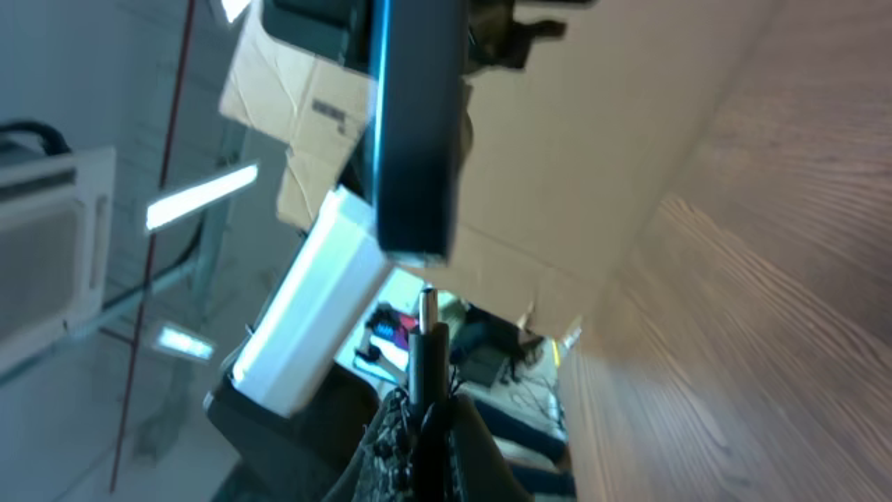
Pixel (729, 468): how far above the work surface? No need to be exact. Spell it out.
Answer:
zero centimetres
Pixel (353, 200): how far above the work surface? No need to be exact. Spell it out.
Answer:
forty centimetres
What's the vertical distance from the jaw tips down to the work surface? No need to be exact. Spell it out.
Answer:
thirty-three centimetres
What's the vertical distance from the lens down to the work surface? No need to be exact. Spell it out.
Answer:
thirty-five centimetres
